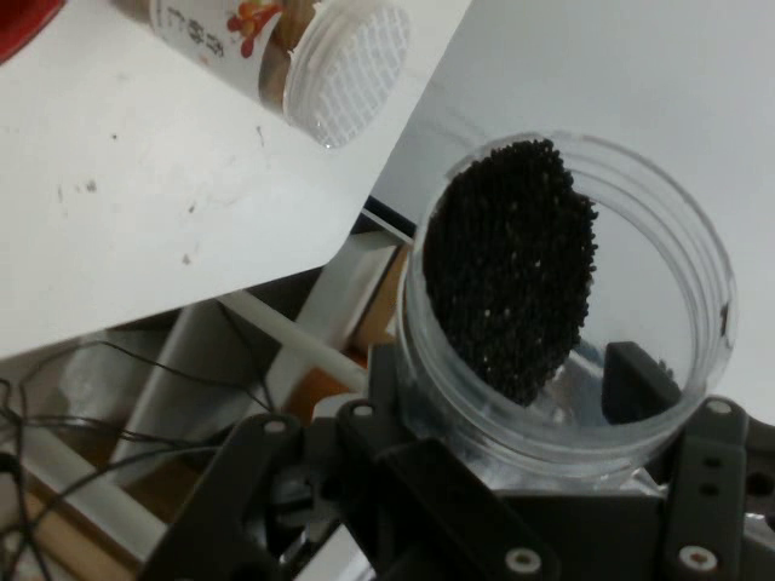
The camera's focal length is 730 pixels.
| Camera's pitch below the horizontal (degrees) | 13 deg |
